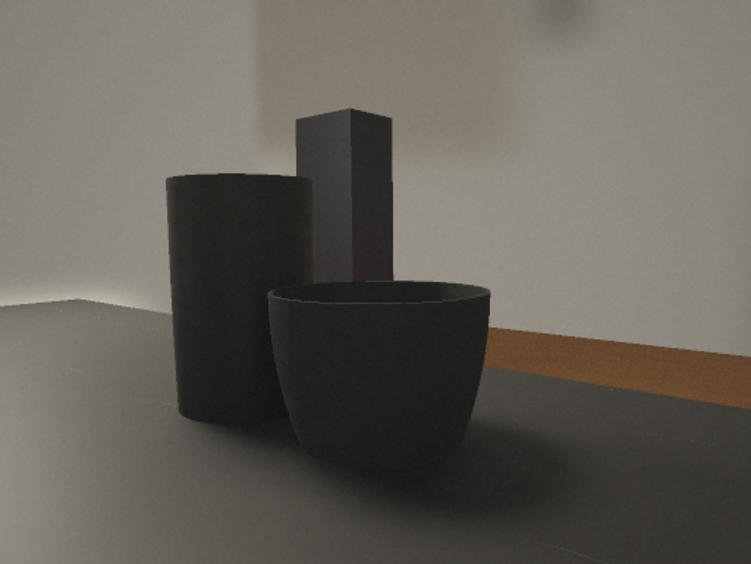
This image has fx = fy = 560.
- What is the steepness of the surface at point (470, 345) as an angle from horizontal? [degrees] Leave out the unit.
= 84
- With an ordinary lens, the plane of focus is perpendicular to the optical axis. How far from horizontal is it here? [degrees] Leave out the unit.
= 85
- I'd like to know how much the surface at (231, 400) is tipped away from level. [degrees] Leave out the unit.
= 88
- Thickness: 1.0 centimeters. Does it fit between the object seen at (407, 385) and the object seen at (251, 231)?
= No.
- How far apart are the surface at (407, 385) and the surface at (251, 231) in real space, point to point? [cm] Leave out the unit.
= 18.0
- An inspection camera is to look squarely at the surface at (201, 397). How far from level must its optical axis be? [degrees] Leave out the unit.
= 2
